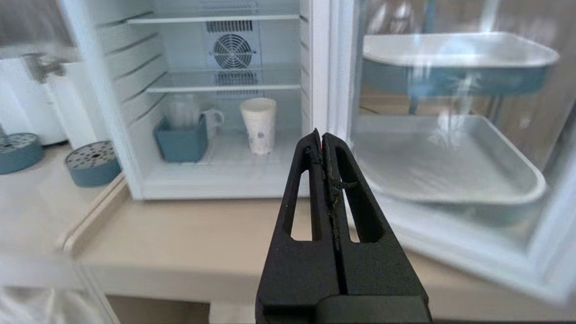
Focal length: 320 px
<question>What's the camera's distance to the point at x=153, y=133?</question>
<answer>25.5 inches, roughly.</answer>
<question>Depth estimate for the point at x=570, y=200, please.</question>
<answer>Looks like 13.6 inches.</answer>
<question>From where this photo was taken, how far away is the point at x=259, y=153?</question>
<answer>The depth is 26.7 inches.</answer>
